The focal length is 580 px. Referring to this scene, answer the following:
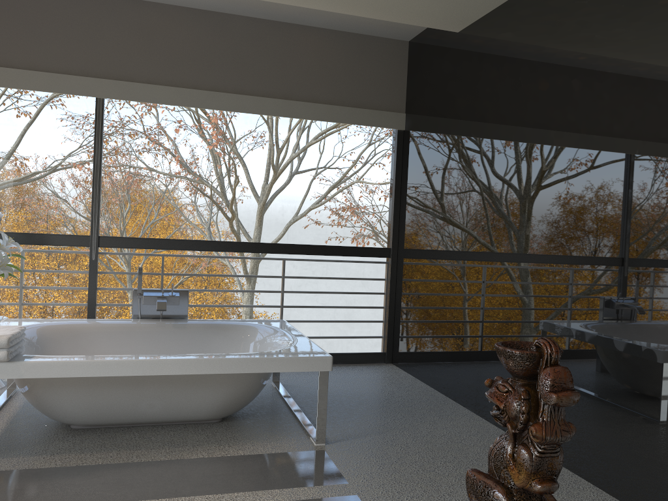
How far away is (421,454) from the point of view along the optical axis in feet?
10.5

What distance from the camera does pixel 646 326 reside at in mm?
2624

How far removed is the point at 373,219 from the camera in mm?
7449

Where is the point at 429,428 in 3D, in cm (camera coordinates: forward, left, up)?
(363, -60, -116)

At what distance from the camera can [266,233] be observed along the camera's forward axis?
684 cm

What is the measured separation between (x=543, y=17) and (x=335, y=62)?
2.13 metres

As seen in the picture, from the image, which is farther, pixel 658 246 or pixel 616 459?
pixel 616 459

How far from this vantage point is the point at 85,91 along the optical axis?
15.0 feet

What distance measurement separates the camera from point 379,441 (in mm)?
3369

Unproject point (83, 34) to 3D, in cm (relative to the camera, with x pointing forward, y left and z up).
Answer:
(455, 197, 166)

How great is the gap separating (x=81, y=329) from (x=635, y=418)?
11.0 feet

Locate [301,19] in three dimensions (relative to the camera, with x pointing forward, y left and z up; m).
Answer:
(4.94, 0.28, 1.92)

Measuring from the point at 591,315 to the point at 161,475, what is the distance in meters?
2.28

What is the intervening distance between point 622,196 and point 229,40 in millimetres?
3425

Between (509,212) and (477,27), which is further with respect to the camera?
(477,27)

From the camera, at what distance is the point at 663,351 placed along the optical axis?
253cm

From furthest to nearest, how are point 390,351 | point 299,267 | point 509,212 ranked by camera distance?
point 299,267 > point 390,351 > point 509,212

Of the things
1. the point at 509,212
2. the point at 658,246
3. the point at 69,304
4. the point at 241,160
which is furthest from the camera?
the point at 241,160

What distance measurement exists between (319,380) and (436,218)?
76.7 inches

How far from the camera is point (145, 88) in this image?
469 centimetres

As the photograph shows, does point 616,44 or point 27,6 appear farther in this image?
point 27,6

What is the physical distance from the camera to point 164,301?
161 inches

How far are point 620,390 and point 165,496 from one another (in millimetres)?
2160
